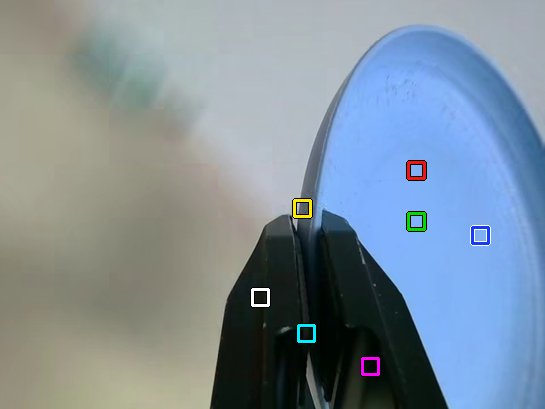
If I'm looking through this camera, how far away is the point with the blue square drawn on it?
17.3 cm

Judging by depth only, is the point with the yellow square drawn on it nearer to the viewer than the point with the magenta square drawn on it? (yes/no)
No

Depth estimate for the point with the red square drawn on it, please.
15.0 cm

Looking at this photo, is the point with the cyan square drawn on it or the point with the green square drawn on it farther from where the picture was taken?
The point with the green square drawn on it

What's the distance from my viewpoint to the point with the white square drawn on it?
6.7 cm

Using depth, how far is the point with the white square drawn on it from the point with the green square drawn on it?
10.1 cm

